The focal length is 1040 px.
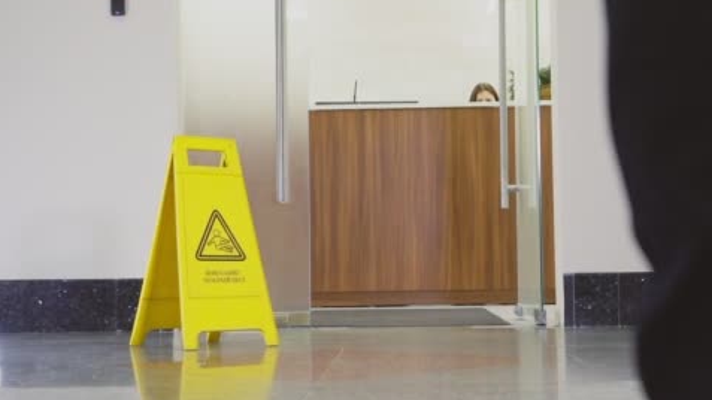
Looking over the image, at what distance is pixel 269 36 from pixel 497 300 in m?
1.93

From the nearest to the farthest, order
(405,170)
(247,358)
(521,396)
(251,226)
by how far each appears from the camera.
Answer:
(521,396) < (247,358) < (251,226) < (405,170)

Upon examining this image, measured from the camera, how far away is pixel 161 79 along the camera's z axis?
363 cm

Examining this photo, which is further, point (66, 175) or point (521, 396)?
point (66, 175)

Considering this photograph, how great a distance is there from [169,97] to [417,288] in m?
2.05

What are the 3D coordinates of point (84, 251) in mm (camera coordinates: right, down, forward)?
(-936, 177, 3620)

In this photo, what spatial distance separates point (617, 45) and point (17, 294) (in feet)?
11.0

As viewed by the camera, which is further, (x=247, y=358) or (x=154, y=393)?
(x=247, y=358)

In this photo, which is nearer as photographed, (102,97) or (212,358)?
(212,358)

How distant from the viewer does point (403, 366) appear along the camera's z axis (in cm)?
234

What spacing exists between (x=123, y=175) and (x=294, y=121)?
762 millimetres

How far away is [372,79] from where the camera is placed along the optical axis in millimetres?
7498

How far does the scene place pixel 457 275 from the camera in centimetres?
525

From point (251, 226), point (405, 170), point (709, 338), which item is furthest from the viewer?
point (405, 170)

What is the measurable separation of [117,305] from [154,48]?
0.90 meters

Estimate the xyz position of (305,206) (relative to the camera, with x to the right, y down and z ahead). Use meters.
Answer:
(-0.20, 0.03, 4.05)

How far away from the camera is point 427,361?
244 cm

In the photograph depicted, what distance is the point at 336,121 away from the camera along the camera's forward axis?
17.6ft

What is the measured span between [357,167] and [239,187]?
7.05ft

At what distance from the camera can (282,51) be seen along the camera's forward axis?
345 centimetres

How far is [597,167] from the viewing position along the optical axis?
3.52m

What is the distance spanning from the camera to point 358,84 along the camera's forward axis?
295 inches

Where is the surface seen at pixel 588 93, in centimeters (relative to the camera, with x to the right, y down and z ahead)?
(80, -36, 355)
